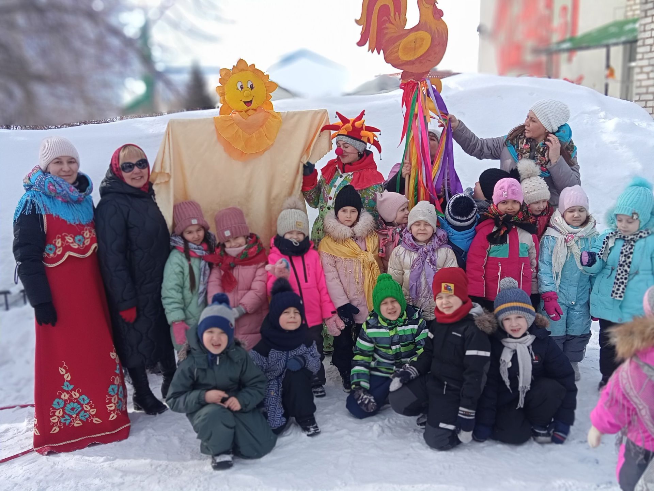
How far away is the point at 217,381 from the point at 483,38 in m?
7.72

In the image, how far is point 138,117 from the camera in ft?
25.2

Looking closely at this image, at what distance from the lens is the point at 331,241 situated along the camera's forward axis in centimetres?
360

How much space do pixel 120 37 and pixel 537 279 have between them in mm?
3850

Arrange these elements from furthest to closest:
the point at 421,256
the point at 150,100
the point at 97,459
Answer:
the point at 150,100 → the point at 421,256 → the point at 97,459

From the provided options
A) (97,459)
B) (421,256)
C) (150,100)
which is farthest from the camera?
(150,100)

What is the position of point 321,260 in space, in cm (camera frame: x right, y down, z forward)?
(-4, 11, 358)

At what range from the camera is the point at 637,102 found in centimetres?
1105

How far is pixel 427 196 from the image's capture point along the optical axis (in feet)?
12.3

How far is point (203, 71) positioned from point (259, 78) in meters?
1.10

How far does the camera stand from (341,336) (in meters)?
3.65

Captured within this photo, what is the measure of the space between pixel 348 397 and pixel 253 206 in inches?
65.8

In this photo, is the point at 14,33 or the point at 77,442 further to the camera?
the point at 14,33

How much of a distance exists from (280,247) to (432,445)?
1623 mm

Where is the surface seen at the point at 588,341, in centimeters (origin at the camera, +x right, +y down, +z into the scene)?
(215, 79, 396)

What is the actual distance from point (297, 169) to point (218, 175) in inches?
24.8

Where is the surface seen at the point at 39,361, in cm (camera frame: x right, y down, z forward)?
(-181, 73, 303)

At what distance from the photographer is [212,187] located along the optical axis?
3844 millimetres

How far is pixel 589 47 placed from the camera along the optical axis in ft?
41.2

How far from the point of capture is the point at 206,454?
9.46ft

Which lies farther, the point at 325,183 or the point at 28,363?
the point at 28,363

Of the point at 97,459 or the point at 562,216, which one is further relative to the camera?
the point at 562,216

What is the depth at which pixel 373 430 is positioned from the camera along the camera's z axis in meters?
3.03
